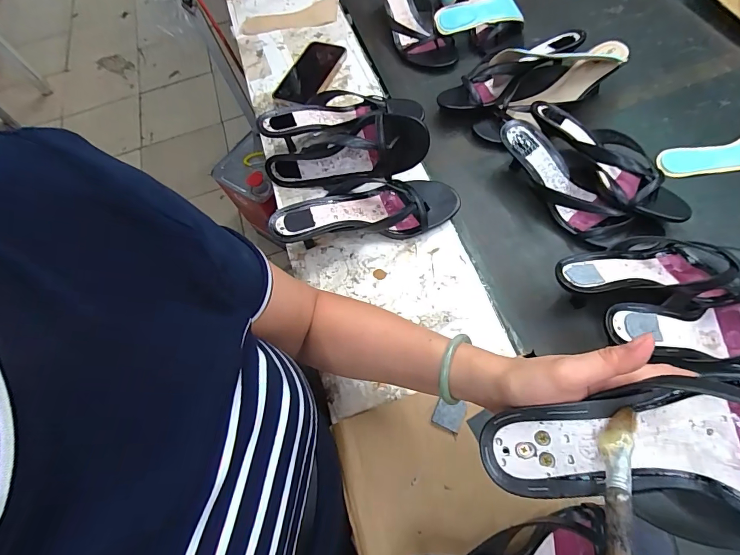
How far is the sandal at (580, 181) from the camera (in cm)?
54.4
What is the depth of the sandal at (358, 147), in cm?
56.3
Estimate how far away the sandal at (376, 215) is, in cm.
54.1
